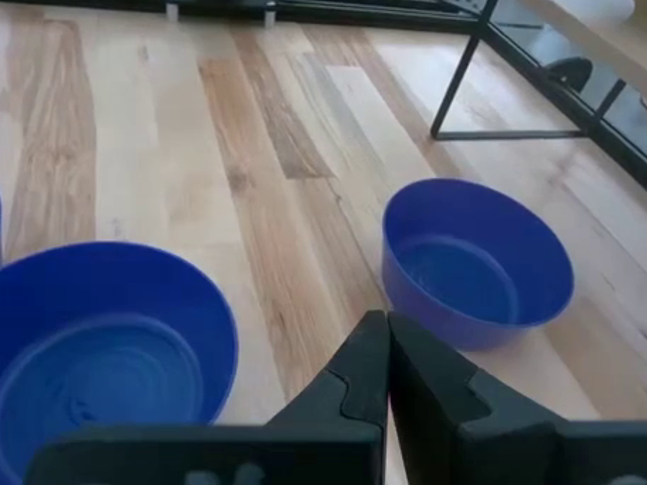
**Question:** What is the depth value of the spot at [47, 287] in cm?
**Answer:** 22 cm

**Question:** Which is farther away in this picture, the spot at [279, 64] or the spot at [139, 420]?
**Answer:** the spot at [279, 64]

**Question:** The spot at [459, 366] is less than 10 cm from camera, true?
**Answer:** yes

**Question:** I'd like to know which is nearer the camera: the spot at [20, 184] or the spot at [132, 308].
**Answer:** the spot at [132, 308]

